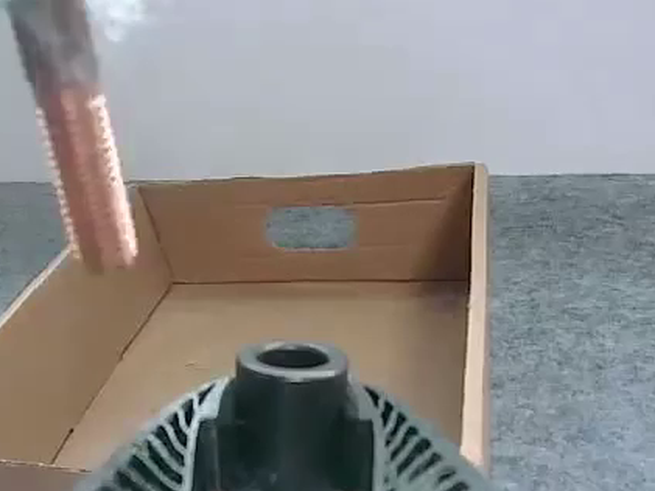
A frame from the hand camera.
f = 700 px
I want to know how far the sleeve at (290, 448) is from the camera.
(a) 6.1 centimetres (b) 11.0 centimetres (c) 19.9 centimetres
b
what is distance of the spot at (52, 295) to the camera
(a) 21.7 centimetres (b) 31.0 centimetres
b
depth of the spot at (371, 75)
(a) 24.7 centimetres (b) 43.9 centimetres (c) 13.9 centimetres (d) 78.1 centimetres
b
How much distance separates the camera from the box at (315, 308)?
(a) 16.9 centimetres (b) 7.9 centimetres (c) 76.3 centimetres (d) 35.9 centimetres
d
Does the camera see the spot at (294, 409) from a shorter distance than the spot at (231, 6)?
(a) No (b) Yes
b
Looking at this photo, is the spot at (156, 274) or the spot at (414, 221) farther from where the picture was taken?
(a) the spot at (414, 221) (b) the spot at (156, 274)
b
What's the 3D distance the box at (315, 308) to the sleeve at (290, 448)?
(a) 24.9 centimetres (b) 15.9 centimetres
a
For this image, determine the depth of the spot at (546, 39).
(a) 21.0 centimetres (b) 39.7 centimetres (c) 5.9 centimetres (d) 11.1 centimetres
b
